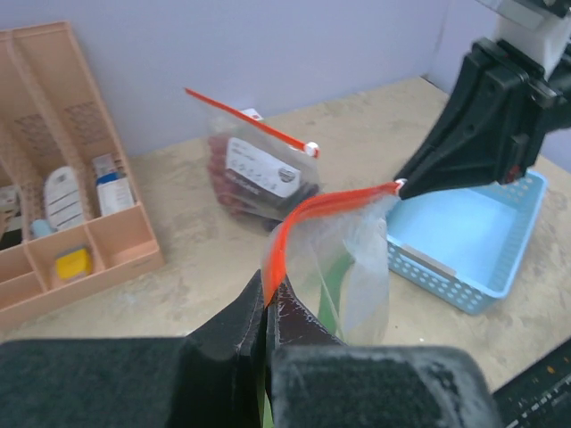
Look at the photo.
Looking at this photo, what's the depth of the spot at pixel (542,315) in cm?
52 cm

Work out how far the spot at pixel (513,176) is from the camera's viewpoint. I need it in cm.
28 cm

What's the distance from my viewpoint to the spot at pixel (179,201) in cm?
66 cm

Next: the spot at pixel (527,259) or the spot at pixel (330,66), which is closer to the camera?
the spot at pixel (527,259)

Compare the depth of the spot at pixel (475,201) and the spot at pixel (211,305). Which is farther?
the spot at pixel (475,201)

